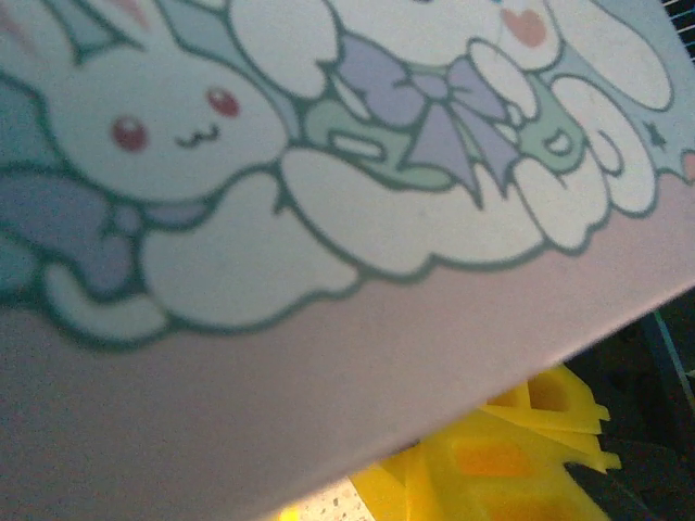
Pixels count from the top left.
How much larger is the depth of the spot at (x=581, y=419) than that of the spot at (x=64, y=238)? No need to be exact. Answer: The spot at (x=581, y=419) sits deeper in the scene than the spot at (x=64, y=238), by 6 centimeters.
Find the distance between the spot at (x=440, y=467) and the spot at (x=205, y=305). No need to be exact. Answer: The spot at (x=205, y=305) lies at a distance from the spot at (x=440, y=467) of about 4 centimeters.
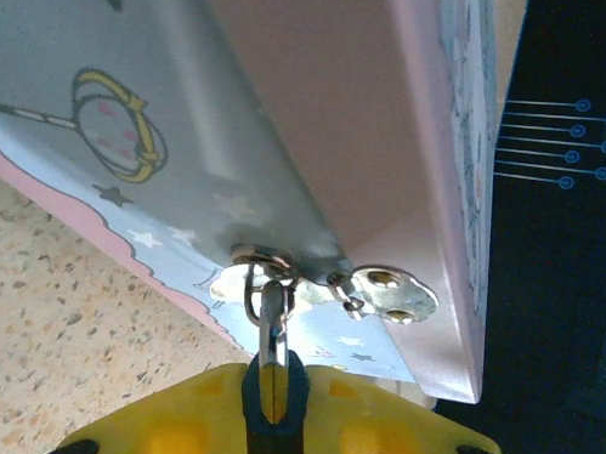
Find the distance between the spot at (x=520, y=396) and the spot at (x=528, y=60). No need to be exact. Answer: The spot at (x=528, y=60) lies at a distance from the spot at (x=520, y=396) of about 48 centimeters.
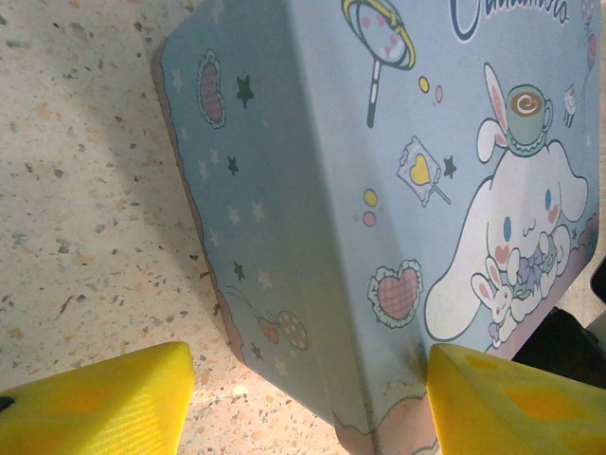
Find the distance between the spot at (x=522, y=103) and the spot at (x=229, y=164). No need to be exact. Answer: The spot at (x=229, y=164) lies at a distance from the spot at (x=522, y=103) of about 9 centimeters.
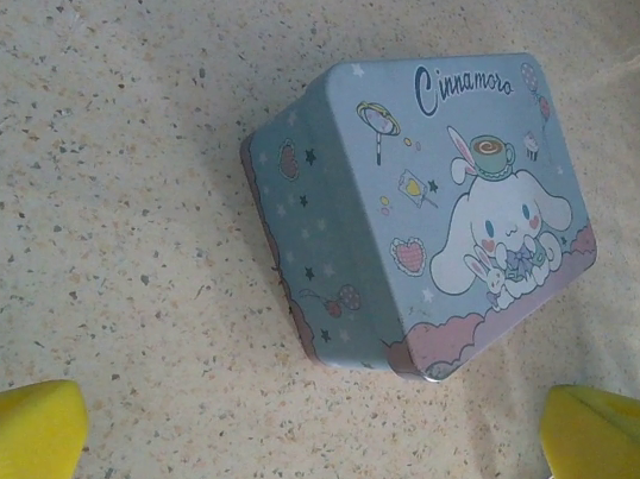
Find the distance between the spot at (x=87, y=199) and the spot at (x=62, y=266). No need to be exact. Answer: The spot at (x=62, y=266) lies at a distance from the spot at (x=87, y=199) of about 3 centimeters.
